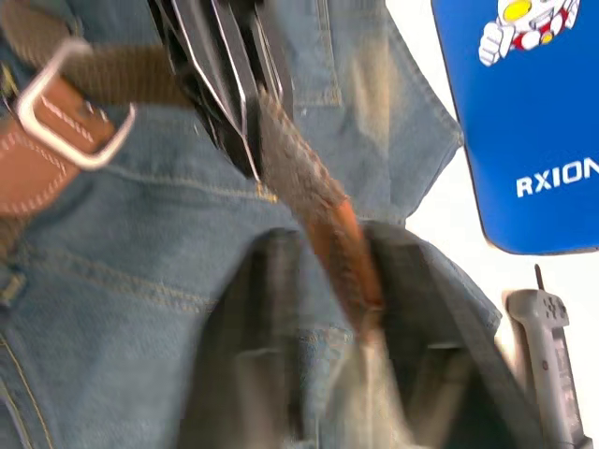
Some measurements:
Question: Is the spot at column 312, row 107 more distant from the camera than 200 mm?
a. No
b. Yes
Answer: b

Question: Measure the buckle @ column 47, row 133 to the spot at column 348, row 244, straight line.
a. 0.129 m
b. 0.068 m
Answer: a

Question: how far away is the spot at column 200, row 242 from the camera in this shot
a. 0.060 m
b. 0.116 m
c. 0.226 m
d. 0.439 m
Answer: c

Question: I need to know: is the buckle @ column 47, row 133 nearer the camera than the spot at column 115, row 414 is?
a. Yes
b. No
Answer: a

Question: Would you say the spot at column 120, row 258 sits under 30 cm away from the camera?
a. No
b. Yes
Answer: b

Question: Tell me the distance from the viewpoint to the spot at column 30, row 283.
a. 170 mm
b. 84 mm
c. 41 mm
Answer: a

